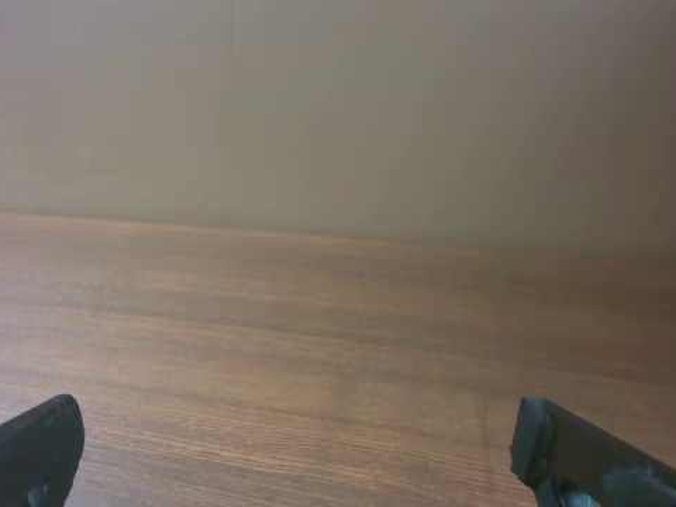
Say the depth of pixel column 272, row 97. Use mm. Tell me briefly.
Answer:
Close to 583 millimetres.
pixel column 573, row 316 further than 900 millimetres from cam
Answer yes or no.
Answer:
No.
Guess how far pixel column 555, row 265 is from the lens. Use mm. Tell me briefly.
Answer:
585 millimetres, roughly.
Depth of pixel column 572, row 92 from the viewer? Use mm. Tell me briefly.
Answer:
550 millimetres.
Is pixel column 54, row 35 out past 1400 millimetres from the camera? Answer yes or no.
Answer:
No.
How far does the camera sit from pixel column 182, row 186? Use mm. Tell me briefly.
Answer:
Close to 646 millimetres.
